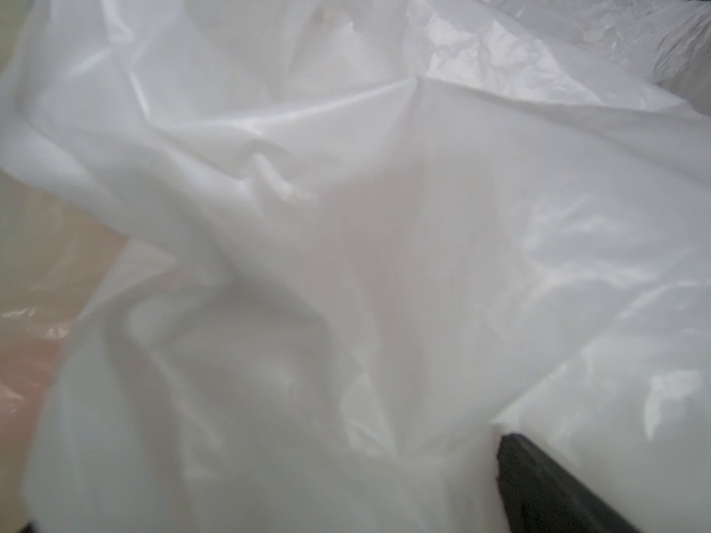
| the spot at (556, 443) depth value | 11.1 centimetres |
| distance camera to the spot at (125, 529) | 6.9 centimetres |
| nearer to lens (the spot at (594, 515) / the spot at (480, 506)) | the spot at (594, 515) |
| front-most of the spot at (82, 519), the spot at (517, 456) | the spot at (82, 519) |
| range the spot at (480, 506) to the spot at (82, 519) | 9.1 centimetres |
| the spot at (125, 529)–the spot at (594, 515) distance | 8.9 centimetres |
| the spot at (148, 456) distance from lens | 8.2 centimetres |
